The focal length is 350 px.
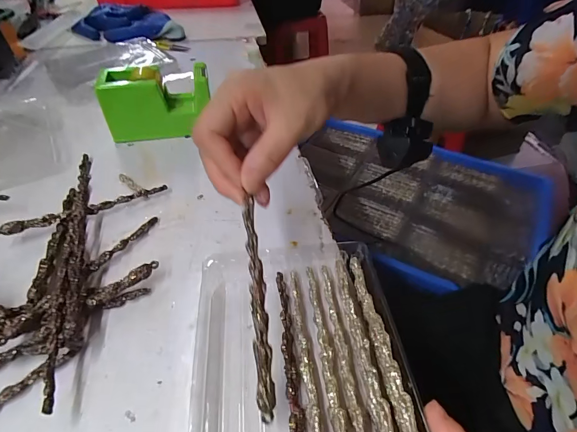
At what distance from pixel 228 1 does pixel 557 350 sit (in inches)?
37.35

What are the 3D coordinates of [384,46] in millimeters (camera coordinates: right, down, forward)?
(634, -1121, 2321)

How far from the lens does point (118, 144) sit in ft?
1.469

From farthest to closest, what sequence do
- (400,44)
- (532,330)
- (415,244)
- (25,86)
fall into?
1. (400,44)
2. (415,244)
3. (25,86)
4. (532,330)

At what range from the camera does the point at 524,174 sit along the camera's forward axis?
0.895 meters

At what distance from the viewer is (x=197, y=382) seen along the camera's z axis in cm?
24.3

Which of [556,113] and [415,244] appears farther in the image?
[415,244]

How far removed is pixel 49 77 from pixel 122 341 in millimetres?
504

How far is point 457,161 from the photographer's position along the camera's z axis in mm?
956

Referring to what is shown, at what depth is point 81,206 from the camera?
1.123 ft

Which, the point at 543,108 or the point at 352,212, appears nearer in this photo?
the point at 543,108

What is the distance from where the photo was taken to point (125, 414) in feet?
0.750

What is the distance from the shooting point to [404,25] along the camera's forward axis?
2.338 metres

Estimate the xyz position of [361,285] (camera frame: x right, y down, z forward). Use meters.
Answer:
(0.059, 0.056, 0.281)

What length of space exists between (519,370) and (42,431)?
0.343 metres

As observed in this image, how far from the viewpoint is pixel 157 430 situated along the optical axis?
223 millimetres

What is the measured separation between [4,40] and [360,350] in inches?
28.59

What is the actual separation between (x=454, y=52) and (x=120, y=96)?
367mm

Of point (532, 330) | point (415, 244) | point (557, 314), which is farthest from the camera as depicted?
point (415, 244)

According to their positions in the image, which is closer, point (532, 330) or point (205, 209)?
point (532, 330)

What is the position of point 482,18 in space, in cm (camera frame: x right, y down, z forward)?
(87.0, -88.6, 157.2)

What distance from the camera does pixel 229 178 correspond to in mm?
243

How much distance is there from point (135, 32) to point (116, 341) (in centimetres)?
61.7
